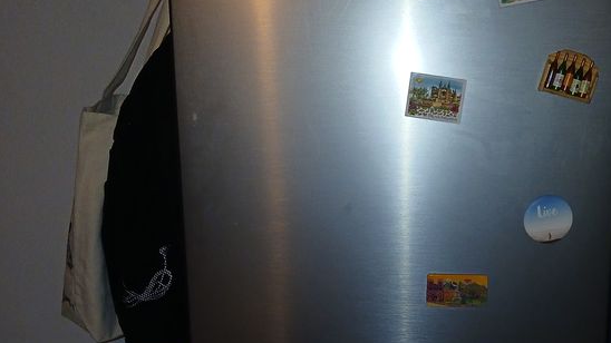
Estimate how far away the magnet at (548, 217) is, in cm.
109.8
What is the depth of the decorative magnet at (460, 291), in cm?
112.3
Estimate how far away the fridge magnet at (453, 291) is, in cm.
112.3
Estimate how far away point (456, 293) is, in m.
1.12
